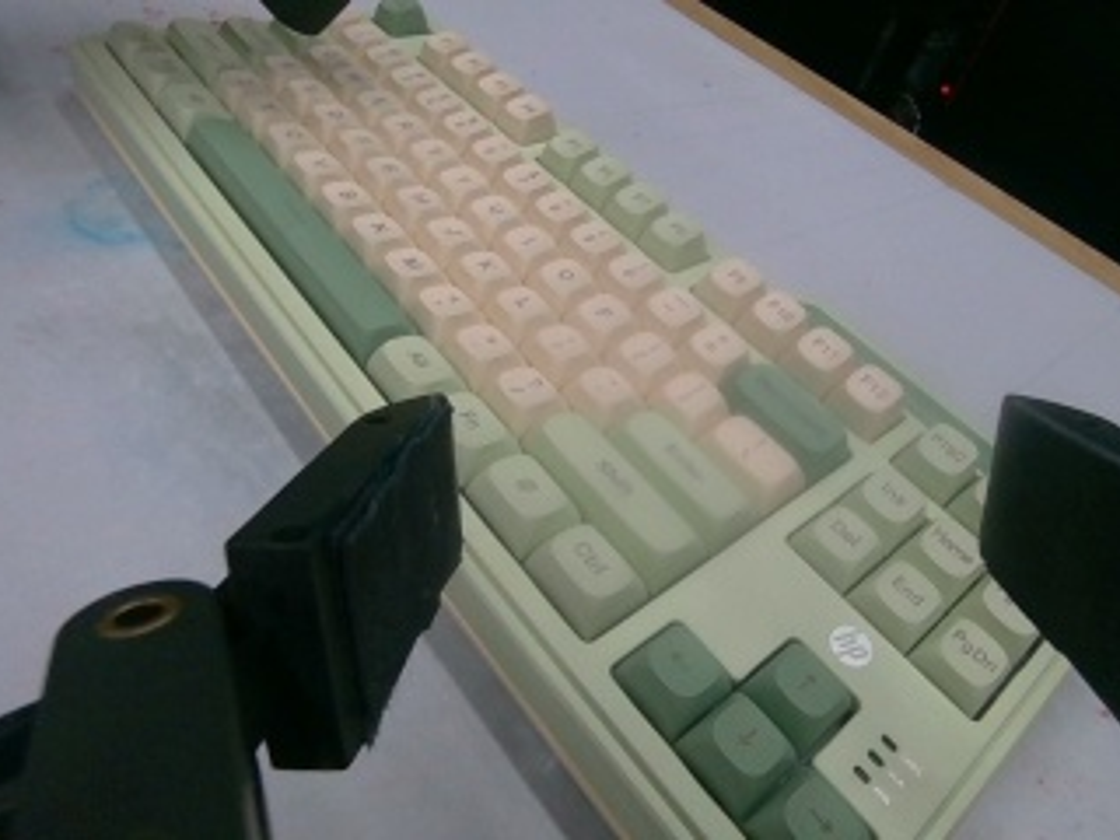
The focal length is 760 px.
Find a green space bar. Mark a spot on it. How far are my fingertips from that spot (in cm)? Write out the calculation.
Where the fingertips would meet: at (720, 464), depth ≈ 11.2 cm
Green space bar: at (344, 292), depth ≈ 20.4 cm
Forward = object depth − fingertip depth = 20.4 − 11.2 = 9.2 cm
Right of the fingertips ≈ -9.3 cm
Down from the fingertips ≈ -4.1 cm
Distance = √(forward² + right² + down²) = √(9.2² + (-9.3)² + (-4.1)²) = 13.7 cm
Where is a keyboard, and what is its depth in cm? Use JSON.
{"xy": [778, 670], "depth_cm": 15.8}
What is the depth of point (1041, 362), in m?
0.33
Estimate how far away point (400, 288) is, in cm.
21.2
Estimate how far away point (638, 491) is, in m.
0.18
